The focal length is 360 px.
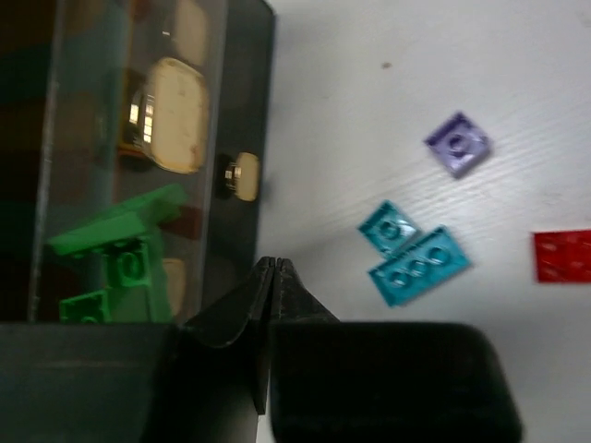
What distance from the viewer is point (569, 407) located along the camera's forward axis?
22.6cm

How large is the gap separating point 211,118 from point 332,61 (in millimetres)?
122

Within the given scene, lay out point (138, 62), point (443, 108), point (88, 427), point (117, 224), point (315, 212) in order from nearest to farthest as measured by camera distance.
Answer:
point (88, 427), point (117, 224), point (138, 62), point (443, 108), point (315, 212)

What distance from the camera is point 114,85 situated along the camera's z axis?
0.203 m

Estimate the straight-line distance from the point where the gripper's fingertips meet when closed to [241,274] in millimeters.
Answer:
183

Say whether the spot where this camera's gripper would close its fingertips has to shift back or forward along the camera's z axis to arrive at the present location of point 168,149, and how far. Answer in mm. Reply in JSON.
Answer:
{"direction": "forward", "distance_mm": 81}

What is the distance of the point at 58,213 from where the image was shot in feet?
0.593

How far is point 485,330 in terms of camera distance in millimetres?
251

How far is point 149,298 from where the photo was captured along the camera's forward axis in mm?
164

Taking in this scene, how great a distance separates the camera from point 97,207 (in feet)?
0.656

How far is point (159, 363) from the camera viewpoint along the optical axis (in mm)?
32

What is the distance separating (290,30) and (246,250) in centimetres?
20.9

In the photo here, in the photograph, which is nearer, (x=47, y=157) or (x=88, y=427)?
(x=88, y=427)

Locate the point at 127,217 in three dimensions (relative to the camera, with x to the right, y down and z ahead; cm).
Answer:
(-6.9, -0.3, 15.4)

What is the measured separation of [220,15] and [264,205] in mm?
160

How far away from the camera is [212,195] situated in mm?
284

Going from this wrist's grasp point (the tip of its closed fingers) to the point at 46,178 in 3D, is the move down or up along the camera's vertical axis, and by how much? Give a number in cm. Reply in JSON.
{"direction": "up", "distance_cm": 3.9}

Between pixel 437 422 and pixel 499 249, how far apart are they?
257mm

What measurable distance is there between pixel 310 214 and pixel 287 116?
0.094m

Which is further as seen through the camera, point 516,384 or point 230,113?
point 230,113

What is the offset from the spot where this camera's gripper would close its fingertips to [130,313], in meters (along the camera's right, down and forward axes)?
(-0.063, 0.022, 0.007)

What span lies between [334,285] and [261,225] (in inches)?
3.54

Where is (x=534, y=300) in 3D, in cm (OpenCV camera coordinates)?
(16.3, 5.0, 23.7)

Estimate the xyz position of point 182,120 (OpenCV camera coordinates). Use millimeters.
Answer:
(-69, -68, 236)

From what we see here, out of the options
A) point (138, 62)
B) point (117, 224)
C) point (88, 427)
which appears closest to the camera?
point (88, 427)

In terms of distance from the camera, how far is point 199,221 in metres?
0.273

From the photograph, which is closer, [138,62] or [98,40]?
[98,40]
